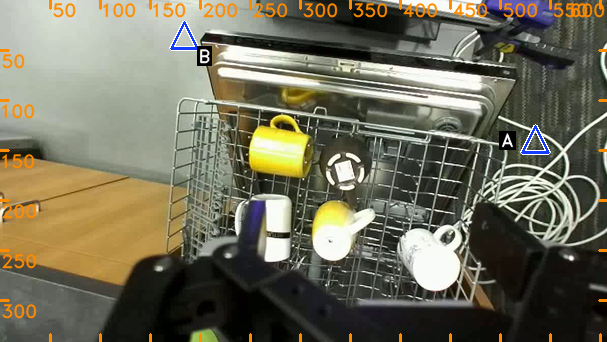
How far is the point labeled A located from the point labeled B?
Looks like 125.9 centimetres.

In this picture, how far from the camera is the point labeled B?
Maybe 137.6 centimetres.

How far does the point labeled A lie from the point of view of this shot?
The point labeled A sits about 121.4 centimetres away.

